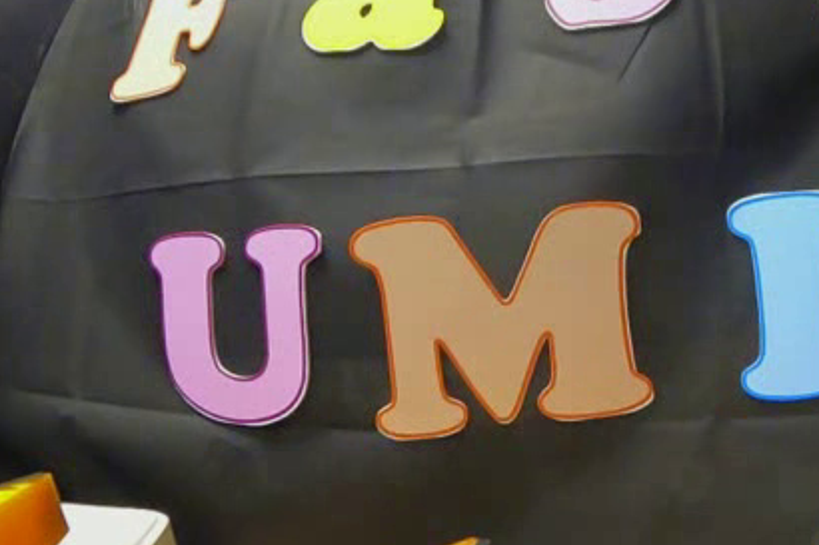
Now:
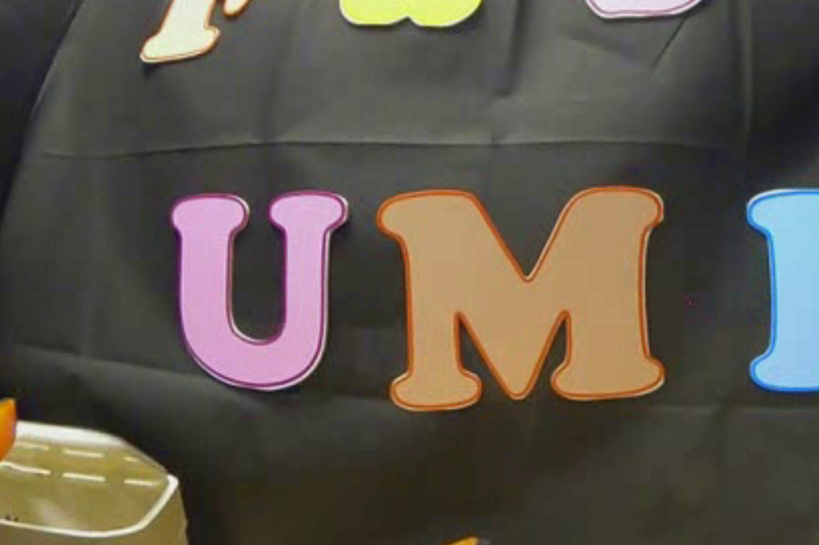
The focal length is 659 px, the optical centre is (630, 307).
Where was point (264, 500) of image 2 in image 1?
[263, 535]
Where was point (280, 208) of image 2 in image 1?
[255, 243]
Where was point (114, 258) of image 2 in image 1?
[98, 300]
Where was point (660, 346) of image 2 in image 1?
[647, 361]
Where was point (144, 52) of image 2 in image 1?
[114, 92]
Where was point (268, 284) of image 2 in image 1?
[249, 320]
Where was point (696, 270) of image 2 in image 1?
[679, 281]
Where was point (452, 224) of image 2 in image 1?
[425, 250]
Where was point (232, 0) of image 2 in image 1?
[197, 35]
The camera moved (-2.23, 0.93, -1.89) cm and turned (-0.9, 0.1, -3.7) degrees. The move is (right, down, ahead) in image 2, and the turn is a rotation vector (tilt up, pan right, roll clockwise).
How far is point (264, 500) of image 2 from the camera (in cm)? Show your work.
In image 1: (263, 535)
Lens distortion: too large to triangulate
Depth by eye ≈ 81.3 cm
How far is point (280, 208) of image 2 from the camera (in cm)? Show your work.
In image 1: (255, 243)
Lens distortion: too large to triangulate
Depth by eye ≈ 81.1 cm
